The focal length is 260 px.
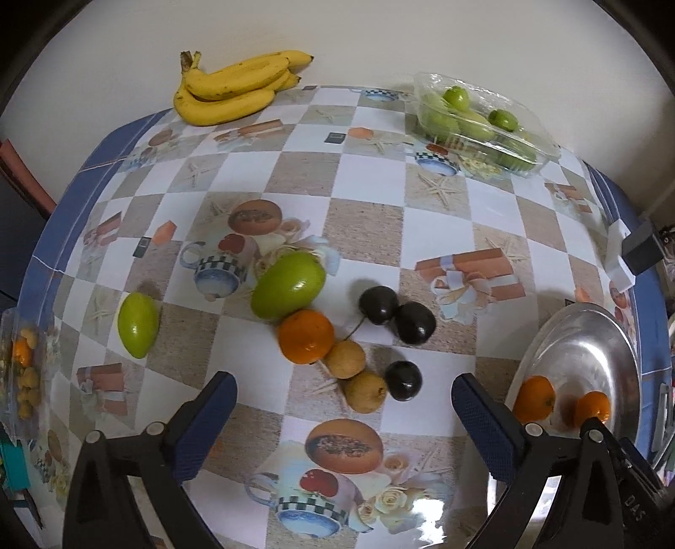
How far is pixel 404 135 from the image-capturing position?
0.258 meters

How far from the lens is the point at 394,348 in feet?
0.585

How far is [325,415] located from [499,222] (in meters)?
0.232

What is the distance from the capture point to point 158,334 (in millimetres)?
182

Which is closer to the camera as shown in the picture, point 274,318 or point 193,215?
point 274,318

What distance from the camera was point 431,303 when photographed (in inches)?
7.42

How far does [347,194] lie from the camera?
22.4 cm

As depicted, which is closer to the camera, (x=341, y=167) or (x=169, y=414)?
(x=169, y=414)

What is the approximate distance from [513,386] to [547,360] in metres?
0.074

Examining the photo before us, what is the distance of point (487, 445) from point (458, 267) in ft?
0.507

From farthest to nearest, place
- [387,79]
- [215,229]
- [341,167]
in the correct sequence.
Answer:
[387,79] > [341,167] > [215,229]

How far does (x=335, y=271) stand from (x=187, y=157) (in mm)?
260

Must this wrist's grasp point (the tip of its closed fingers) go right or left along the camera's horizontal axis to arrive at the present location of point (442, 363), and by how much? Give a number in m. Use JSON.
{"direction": "right", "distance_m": 0.073}

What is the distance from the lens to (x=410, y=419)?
0.161 m

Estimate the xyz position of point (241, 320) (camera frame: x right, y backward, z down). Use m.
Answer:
(-0.076, -0.187, 0.018)

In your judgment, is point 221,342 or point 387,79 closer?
point 221,342

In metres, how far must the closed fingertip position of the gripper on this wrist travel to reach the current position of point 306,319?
0.039

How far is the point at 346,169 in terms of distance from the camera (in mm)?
235

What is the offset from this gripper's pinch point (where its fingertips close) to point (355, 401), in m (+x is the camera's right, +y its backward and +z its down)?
(0.008, -0.018, 0.029)

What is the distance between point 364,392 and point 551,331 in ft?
0.485

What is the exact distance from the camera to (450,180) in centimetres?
23.1

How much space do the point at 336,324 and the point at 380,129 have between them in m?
0.238

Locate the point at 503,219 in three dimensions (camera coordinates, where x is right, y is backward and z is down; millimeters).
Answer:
(162, -216, -78)

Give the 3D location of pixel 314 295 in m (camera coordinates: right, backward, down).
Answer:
(-0.018, -0.170, -0.001)

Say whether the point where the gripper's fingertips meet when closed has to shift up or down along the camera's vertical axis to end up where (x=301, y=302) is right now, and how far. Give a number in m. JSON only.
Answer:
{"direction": "up", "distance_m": 0.031}

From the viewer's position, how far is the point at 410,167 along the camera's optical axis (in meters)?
0.236

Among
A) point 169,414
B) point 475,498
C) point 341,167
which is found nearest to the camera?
point 475,498
